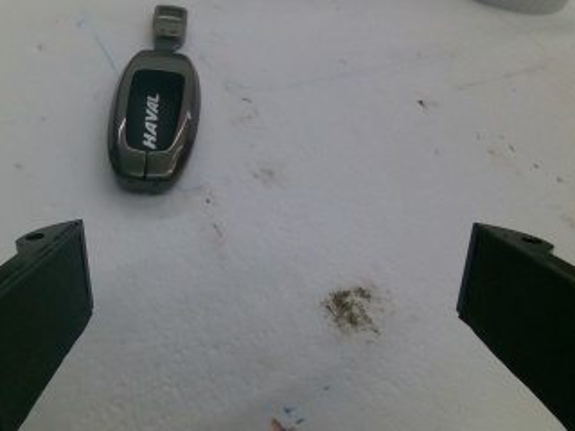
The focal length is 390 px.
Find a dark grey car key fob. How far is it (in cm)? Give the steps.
Pixel: (157, 97)
Edge pixels: (117, 90), (198, 108)
Size in pixels = sqrt((198 - 117)^2 + (108 - 90)^2) = 83 px
Real size ≈ 3.9 cm
Depth = focal length * real size / size in pixels = 390 * 3.9 / 83 = 18.3 cm
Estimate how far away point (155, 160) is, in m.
0.166
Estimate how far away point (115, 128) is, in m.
0.174
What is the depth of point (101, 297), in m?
0.145
